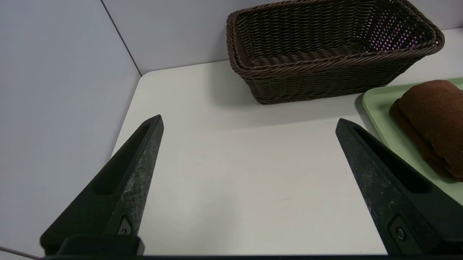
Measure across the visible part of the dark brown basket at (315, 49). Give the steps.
Physical size ≈ 29.5 cm
Edge pixels: (229, 57), (442, 34)
Size in the image = √((442 − 229)² + (57 − 34)²) = 214 px
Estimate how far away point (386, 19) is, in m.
0.41
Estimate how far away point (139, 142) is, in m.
0.10
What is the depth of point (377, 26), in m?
0.43
